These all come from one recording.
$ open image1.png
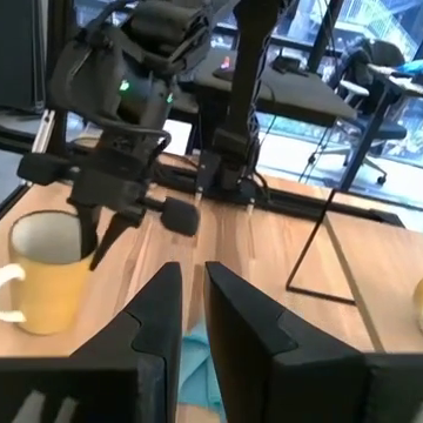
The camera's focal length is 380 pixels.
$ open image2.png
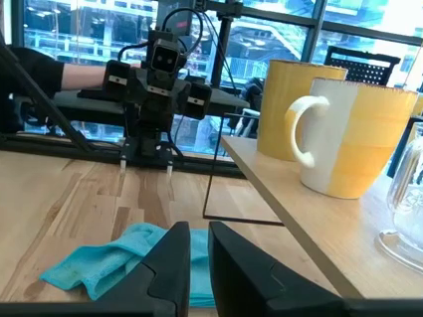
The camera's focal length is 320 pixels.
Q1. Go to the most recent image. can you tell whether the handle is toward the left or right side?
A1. right

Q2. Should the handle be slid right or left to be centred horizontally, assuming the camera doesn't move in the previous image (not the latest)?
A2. right

